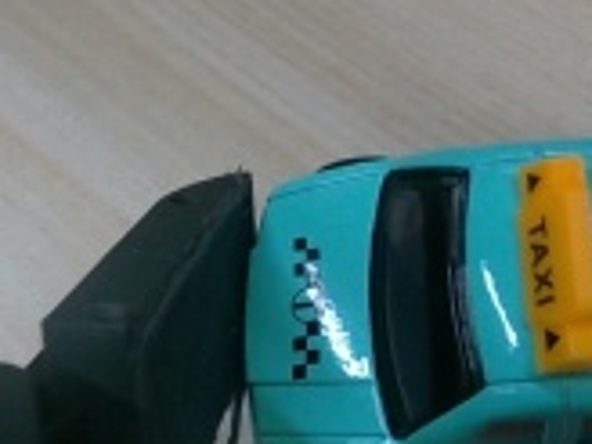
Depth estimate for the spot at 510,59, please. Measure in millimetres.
roughly 129 millimetres
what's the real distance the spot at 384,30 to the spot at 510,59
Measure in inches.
roughly 1 inch
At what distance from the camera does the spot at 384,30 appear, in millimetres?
roughly 135 millimetres
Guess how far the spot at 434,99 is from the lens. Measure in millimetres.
roughly 130 millimetres
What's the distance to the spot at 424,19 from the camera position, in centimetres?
roughly 13 centimetres
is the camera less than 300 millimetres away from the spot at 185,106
yes
